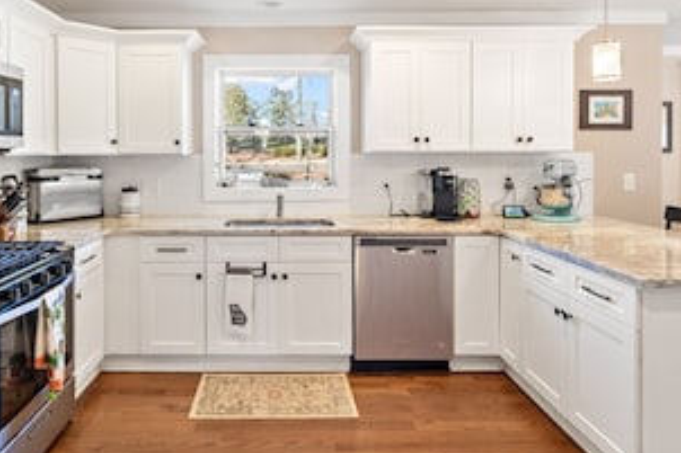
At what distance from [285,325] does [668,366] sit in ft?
6.73

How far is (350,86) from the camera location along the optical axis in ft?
14.1

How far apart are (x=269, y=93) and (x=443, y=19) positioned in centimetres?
139

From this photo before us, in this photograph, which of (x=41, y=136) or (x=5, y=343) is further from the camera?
(x=41, y=136)

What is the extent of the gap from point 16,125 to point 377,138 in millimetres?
2275

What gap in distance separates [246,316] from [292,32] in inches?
81.7

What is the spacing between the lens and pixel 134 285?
3583 millimetres

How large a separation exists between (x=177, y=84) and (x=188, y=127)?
0.31 m

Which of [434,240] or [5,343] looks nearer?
[5,343]

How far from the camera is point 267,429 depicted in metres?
2.98

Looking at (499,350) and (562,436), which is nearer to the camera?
(562,436)

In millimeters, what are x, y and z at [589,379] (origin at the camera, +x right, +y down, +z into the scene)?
(1059, 648, 2753)

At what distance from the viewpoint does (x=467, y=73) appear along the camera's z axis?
4043 millimetres

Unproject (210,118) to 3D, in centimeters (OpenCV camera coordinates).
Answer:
(-98, -81, 422)

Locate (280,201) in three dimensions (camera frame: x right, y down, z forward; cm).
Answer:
(-46, -19, 421)

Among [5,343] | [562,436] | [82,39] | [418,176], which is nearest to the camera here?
[5,343]

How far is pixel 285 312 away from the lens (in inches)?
145

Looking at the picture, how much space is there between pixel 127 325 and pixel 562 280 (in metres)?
2.48

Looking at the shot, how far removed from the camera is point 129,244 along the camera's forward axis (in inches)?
141

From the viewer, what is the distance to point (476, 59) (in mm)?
4033

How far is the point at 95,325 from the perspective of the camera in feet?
11.2

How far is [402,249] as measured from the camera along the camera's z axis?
12.2ft

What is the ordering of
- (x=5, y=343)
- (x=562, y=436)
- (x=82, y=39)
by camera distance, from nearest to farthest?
(x=5, y=343)
(x=562, y=436)
(x=82, y=39)
